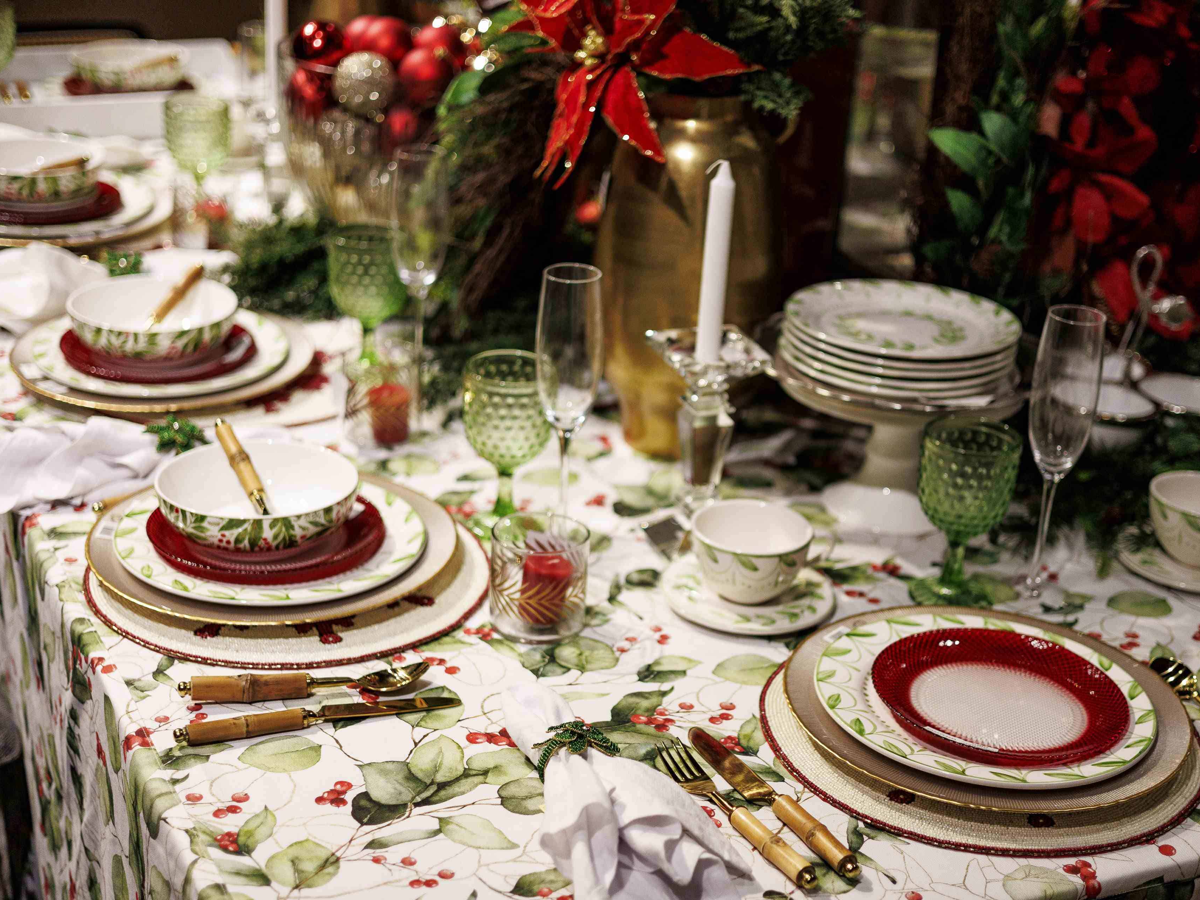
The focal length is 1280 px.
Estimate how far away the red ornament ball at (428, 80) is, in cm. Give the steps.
Edges: (424, 47), (424, 106)
Actual span ≈ 8.3 cm
Span in pixels = 106 - 47 = 59 px
Depth = focal length × actual span / span in pixels = 1280 × 8.3 / 59 = 180.1 cm
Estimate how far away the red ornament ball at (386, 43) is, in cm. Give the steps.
Edges: (363, 30), (411, 48)
Actual span ≈ 7.3 cm
Span in pixels = √((411 - 363)² + (48 - 30)²) = 51 px
Depth = focal length × actual span / span in pixels = 1280 × 7.3 / 51 = 183.2 cm
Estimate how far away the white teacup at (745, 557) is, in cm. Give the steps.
Edges: (691, 533), (813, 533)
Actual span ≈ 11.5 cm
Span in pixels = 813 - 691 = 122 px
Depth = focal length × actual span / span in pixels = 1280 × 11.5 / 122 = 120.7 cm
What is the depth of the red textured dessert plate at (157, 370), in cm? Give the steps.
Edges: (62, 354), (257, 349)
Actual span ≈ 23.2 cm
Span in pixels = √((257 - 62)² + (354 - 349)²) = 195 px
Depth = focal length × actual span / span in pixels = 1280 × 23.2 / 195 = 152.3 cm
